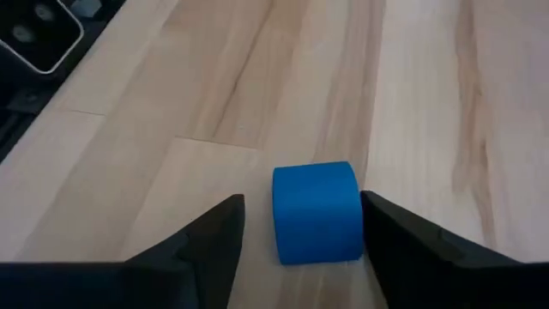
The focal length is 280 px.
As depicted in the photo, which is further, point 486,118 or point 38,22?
point 38,22

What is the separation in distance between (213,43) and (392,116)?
0.365 ft

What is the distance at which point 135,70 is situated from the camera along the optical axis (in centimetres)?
16.5

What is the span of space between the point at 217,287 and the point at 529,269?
2.56 inches

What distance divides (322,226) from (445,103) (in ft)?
0.29

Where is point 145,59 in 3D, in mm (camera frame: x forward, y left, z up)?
(169, 79, 59)

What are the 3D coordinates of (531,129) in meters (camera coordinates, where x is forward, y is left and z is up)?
(0.117, -0.109, 0.012)

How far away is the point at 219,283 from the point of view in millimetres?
75

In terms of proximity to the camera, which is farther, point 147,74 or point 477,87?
point 147,74

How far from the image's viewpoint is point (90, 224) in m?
0.12

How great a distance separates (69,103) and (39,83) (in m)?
0.03

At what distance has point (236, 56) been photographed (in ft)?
0.53

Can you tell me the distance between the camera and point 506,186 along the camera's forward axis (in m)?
0.11

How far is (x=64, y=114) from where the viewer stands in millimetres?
155

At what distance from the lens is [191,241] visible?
67 mm

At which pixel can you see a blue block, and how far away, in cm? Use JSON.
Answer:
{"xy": [315, 210], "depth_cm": 9.0}

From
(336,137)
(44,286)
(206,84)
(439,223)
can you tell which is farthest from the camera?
(206,84)

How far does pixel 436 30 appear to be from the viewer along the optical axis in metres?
0.15
